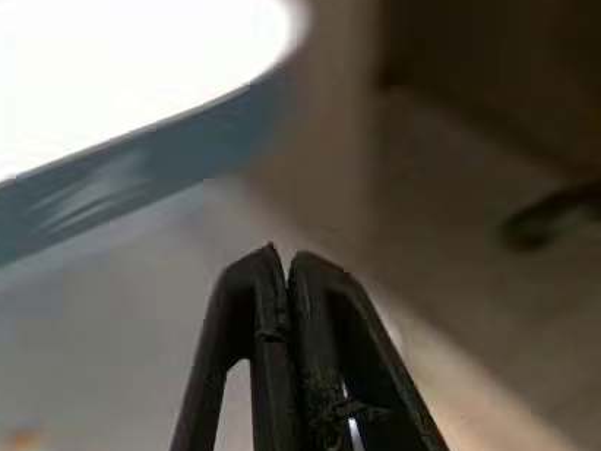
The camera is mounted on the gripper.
Q: For this image, is the surface at column 443, row 292 less than 4 m away from the camera? True or false?
A: True.
Q: How far from the camera would you say the surface at column 303, row 186 is? Give it in meters. Digits only.
A: 1.23
Q: Along the viewing direction, how far away is the surface at column 44, row 289? Give it in meters. Digits only.
A: 0.79
Q: Please report the distance between the lens and the surface at column 78, row 327. Give it in meters. Digits only.
A: 0.75
